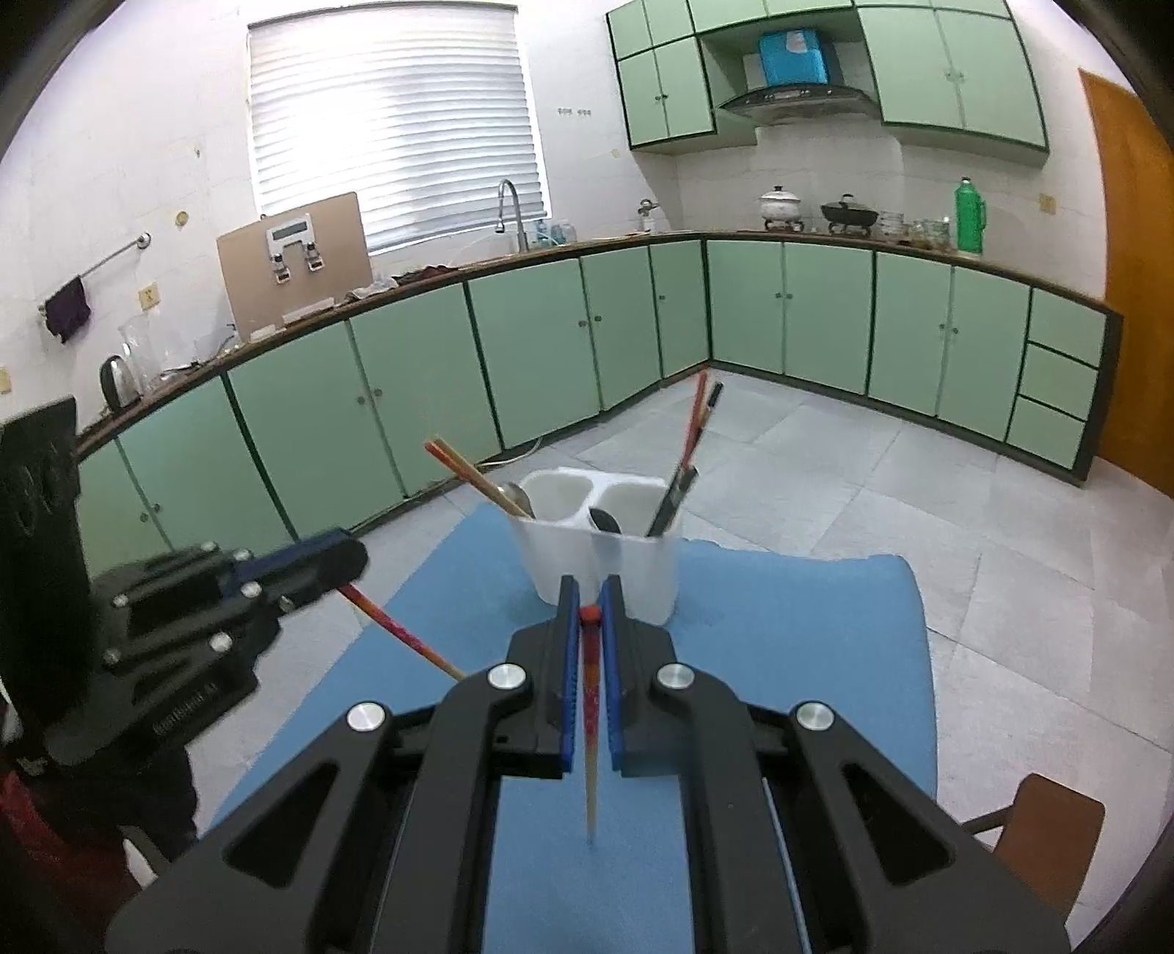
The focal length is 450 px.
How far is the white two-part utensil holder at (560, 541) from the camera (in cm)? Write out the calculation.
Physical size ≈ 14.2 cm
Opposite edges: (514, 535), (676, 553)
Size in the image = √((676 - 514)² + (553 - 535)²) = 163 px
Depth = focal length × physical size / size in the image = 450 × 14.2 / 163 = 39.2 cm
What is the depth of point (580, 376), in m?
1.860
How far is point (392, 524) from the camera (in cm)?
153.3
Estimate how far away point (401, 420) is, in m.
1.452
